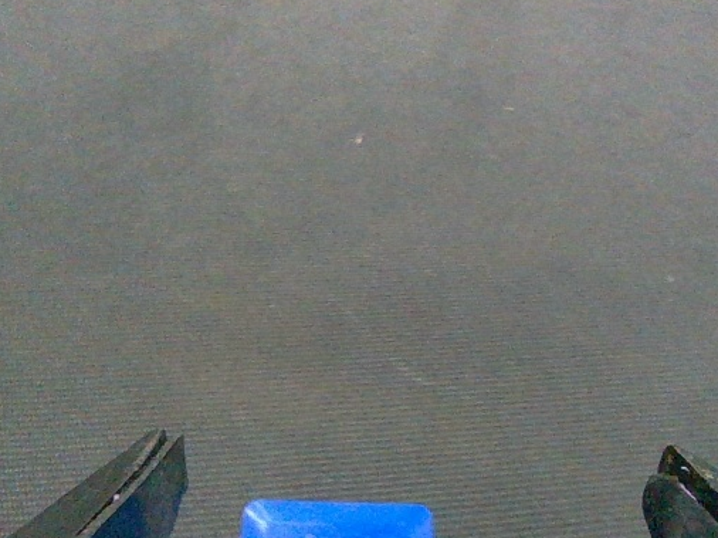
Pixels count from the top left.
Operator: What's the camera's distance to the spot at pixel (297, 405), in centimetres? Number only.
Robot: 21.0
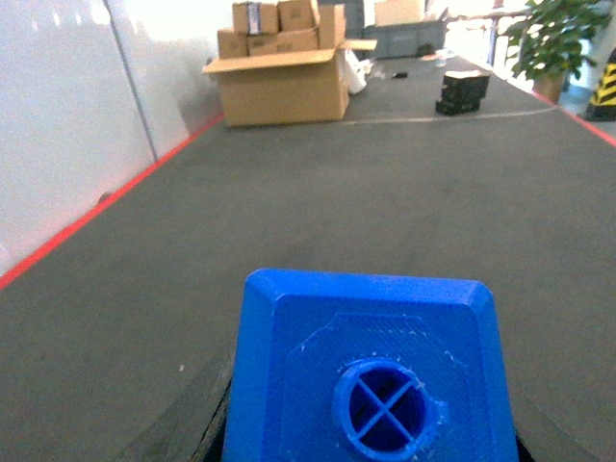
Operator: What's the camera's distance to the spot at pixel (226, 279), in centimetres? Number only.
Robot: 62.3
